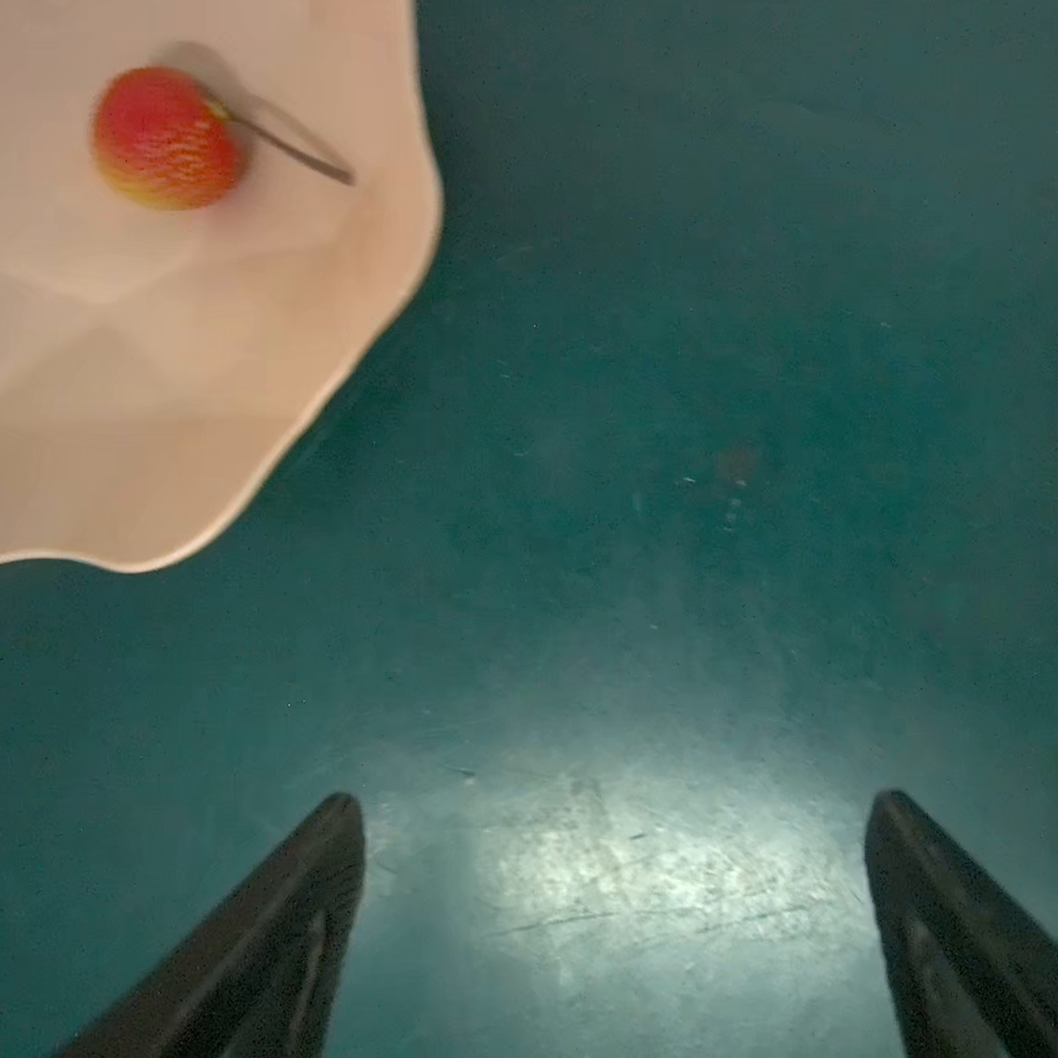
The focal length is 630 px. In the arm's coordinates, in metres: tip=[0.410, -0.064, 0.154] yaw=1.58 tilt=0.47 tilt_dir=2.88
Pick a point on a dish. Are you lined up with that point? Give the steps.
Dish: at (20, 406)
Where the gripper would land: (558, 628)
Error right in the image: about -0.164 m
Error up in the image: about 0.074 m
Image right, in the arm's axes = (cos(yaw), sin(yaw)) = (cos(1.58), sin(1.58)) = (-0.009, 1.000)
Image up, in the arm's axes = (-sin(yaw), cos(yaw)) = (-1.000, -0.009)
Move = error right * image right + error up * image up = -0.164 * (-0.009, 1.000) + 0.074 * (-1.000, -0.009) = (-0.073, -0.165) m
Target = tip + move = (0.410, -0.064) + (-0.073, -0.165) = (0.337, -0.229) m
Distance to move = sqrt((-0.073)^2 + (-0.165)^2) = 0.180 m
Lined up (within 0.02 m)? 0.180 >= 0.02, so no
